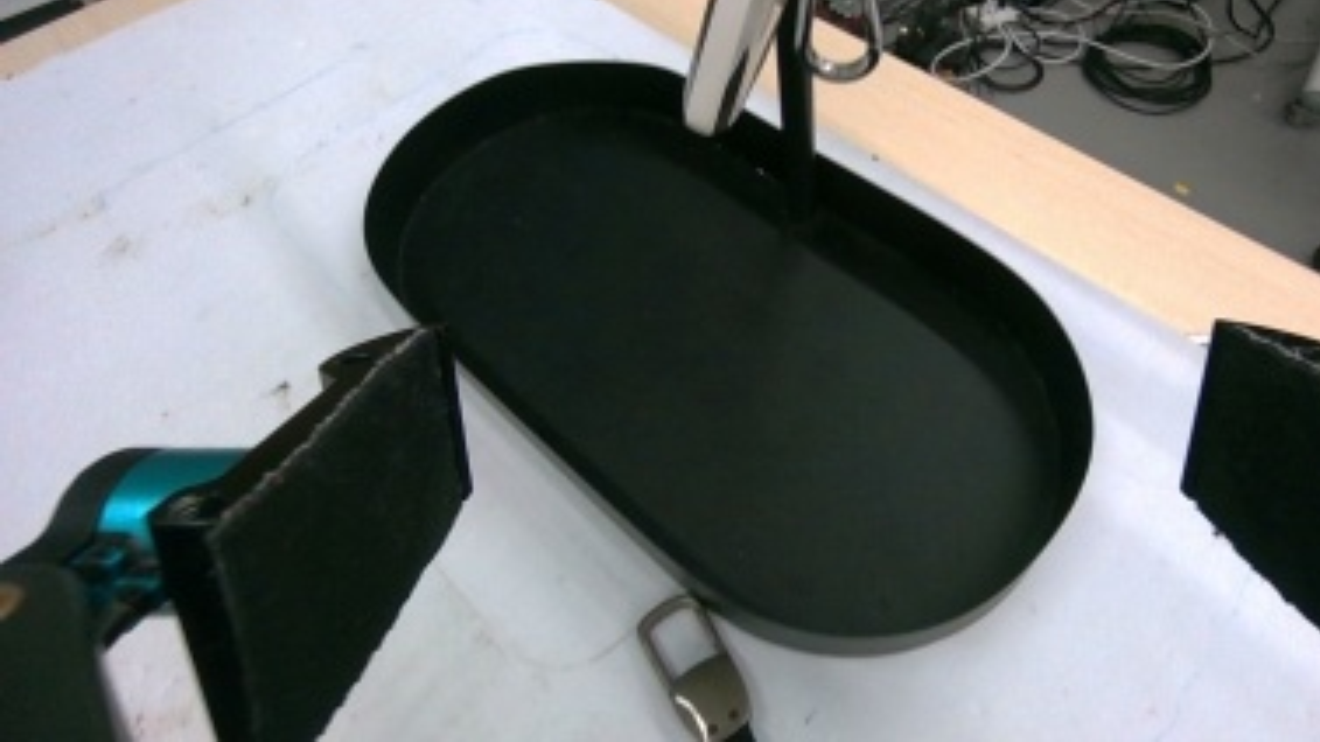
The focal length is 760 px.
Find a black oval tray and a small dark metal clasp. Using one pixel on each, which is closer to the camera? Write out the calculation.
Black oval tray: pixel (800, 390), depth ≈ 27.7 cm
Small dark metal clasp: pixel (709, 691), depth ≈ 21.6 cm
Compare the depths: 21.6 < 27.7
Closer to the camera: small dark metal clasp
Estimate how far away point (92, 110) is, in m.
0.397
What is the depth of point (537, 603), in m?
0.239
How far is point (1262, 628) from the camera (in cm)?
22.4
